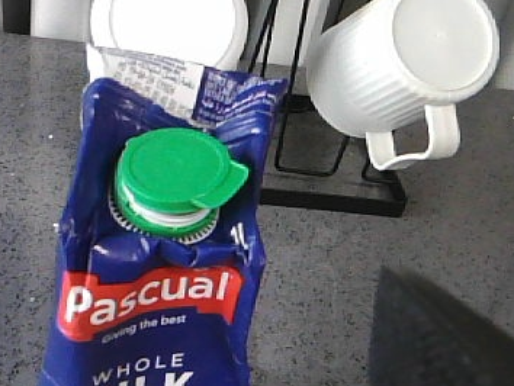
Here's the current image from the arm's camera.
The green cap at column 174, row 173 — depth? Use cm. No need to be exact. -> Maybe 19 cm.
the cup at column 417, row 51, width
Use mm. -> Somewhere near 114 mm.
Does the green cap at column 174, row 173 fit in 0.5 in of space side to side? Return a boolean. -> False
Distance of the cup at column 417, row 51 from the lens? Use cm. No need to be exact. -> It's roughly 39 cm from the lens.
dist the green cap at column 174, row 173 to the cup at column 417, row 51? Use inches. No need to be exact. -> Roughly 10 in in a straight line.
